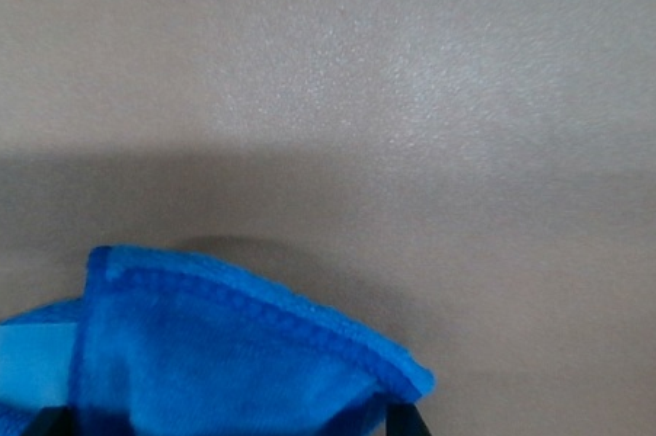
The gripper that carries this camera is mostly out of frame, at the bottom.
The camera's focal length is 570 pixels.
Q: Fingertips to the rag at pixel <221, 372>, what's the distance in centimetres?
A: Approx. 3.2 cm.
